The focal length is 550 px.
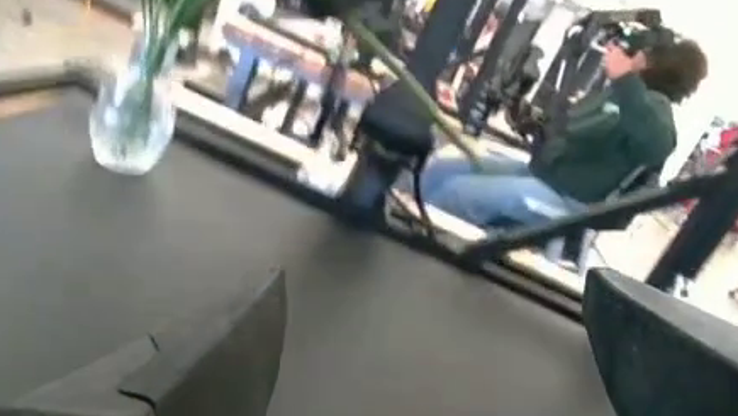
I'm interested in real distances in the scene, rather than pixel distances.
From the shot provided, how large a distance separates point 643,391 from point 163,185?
0.51 metres

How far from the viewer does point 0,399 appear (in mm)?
277

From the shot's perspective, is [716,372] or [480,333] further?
[480,333]

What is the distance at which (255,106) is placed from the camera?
1.91 meters

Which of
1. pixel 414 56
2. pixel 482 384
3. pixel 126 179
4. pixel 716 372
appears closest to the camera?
pixel 716 372

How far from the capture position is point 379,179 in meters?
0.64

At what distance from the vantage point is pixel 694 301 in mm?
615

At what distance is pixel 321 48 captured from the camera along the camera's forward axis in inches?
68.69

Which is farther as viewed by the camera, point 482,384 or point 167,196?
point 167,196

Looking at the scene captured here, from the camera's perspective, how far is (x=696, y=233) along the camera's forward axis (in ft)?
1.96

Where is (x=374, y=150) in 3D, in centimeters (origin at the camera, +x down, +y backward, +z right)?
(-6.5, -61.9, 0.6)

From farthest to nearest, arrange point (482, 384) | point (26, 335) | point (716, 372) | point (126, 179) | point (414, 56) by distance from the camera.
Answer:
point (414, 56)
point (126, 179)
point (482, 384)
point (26, 335)
point (716, 372)

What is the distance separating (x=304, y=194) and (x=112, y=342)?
1.077ft

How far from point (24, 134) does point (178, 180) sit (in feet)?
0.46

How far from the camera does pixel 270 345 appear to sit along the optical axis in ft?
0.31

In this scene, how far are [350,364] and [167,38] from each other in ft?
1.07

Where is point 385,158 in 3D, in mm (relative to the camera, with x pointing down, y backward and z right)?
(-56, -621, 20)

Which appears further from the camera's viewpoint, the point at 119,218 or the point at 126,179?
the point at 126,179

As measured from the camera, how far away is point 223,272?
45.1 centimetres

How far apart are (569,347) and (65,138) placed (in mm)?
554

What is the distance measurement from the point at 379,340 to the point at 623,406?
14.64 inches

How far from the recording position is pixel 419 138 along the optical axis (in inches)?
23.41

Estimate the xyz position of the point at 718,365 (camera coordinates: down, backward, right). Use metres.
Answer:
(0.020, -0.068, 0.044)
